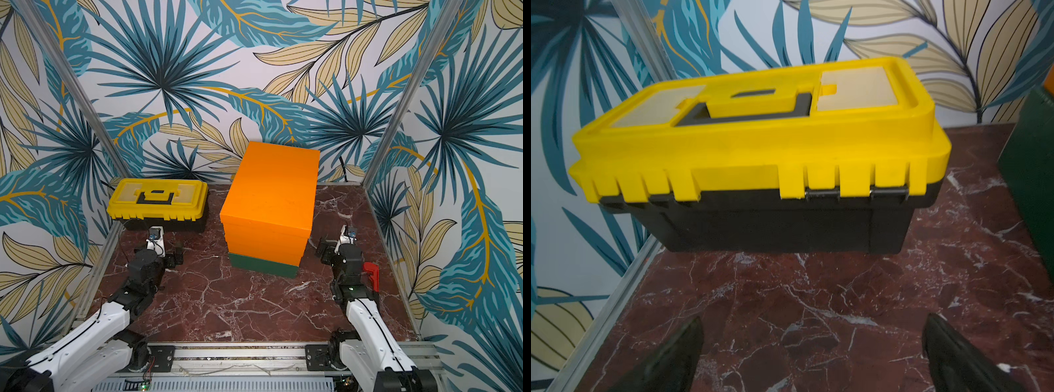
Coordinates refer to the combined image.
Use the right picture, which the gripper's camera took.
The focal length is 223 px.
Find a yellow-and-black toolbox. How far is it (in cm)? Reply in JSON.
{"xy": [756, 153], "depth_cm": 18.8}
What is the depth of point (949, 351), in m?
0.077
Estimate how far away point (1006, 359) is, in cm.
20.4
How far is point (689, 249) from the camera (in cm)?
31.6
